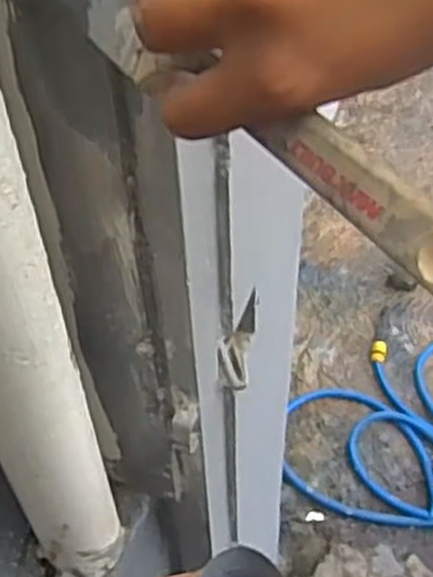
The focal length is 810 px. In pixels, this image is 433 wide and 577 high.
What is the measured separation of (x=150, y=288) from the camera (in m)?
0.571

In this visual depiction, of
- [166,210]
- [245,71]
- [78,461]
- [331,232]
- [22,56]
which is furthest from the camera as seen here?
[331,232]

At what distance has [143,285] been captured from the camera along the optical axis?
56.8 cm

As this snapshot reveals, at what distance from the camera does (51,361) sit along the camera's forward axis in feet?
1.702

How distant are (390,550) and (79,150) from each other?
140.9 centimetres

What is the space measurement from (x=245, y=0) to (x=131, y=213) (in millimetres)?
286

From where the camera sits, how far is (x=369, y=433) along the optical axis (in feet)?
5.926

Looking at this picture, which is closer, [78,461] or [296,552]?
[78,461]

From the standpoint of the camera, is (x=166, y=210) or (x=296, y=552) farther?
(x=296, y=552)

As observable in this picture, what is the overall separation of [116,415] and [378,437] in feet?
3.902

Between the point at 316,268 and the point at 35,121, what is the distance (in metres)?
1.691

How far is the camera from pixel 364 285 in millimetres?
2094

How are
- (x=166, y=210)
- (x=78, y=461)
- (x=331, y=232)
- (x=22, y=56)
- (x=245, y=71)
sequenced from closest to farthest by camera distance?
1. (x=245, y=71)
2. (x=22, y=56)
3. (x=166, y=210)
4. (x=78, y=461)
5. (x=331, y=232)

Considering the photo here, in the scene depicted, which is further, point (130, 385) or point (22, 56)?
point (130, 385)

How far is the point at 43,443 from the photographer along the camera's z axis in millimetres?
581

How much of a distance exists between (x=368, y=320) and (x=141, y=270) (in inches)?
60.12

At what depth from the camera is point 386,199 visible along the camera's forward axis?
23.1 cm

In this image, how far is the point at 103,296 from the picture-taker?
0.578 meters

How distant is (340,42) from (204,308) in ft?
1.215

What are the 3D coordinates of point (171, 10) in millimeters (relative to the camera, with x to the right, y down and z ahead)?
(-14, -85, 254)

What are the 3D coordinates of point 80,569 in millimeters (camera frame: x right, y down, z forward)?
(-127, 265, 754)

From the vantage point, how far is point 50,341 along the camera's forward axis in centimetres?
51.0

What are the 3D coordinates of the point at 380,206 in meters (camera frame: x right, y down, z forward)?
(0.048, -0.024, 0.233)
